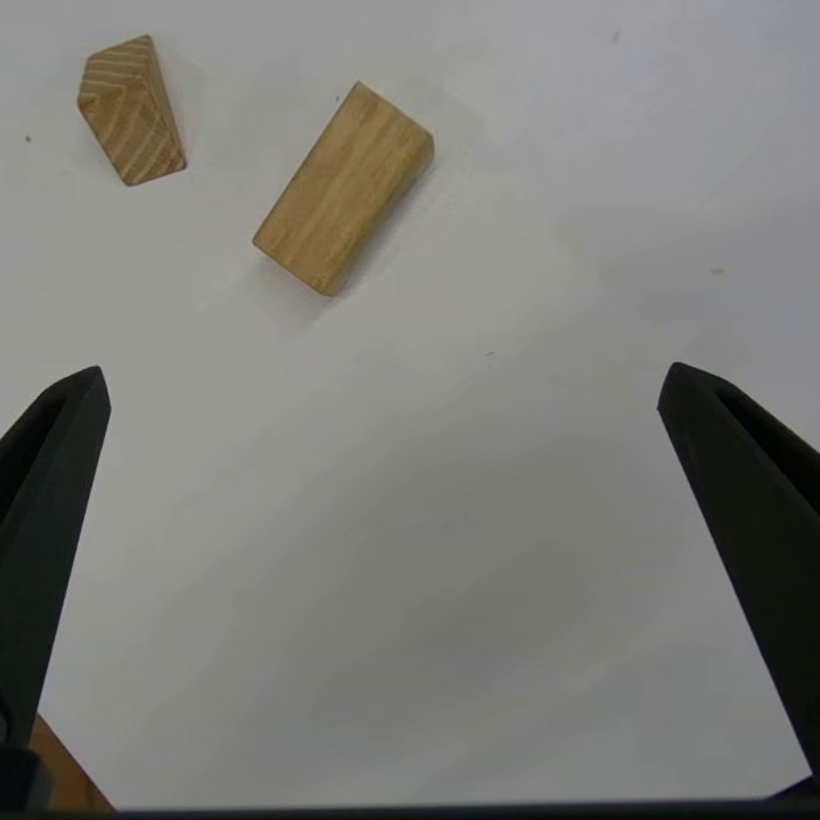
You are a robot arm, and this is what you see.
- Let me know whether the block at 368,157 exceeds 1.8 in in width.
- no
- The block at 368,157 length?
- ~2.3 in
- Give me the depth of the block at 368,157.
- ~8.9 in
